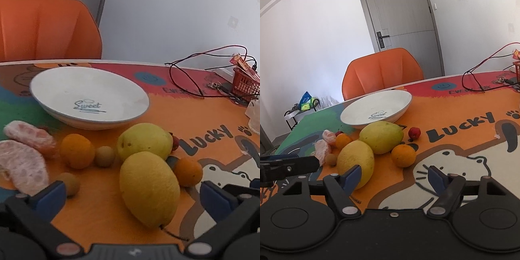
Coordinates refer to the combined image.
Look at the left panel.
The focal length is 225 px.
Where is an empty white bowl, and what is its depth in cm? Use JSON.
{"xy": [88, 98], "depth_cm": 40.8}
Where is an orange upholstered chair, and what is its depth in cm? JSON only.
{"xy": [35, 29], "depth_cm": 70.1}
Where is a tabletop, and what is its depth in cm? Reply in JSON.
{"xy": [107, 219], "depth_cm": 21.8}
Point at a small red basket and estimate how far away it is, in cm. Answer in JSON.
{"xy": [246, 83], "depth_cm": 70.8}
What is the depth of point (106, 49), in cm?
189.2
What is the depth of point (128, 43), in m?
1.618
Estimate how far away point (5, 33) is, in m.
0.625
